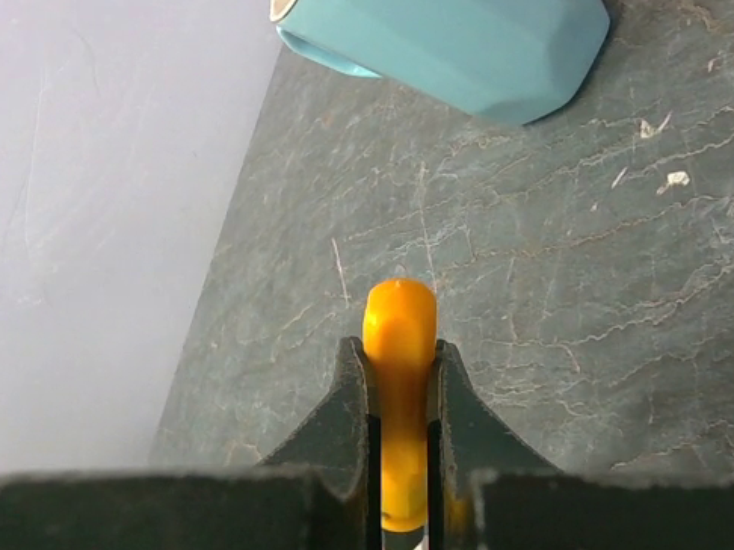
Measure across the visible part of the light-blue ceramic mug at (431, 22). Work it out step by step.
True span ≈ 12.0 cm
Edges: (274, 22), (607, 22)
Apparent span = 607 − 274 = 333 px
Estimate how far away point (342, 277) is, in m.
0.365
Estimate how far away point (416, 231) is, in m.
0.306
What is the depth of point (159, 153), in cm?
72.2
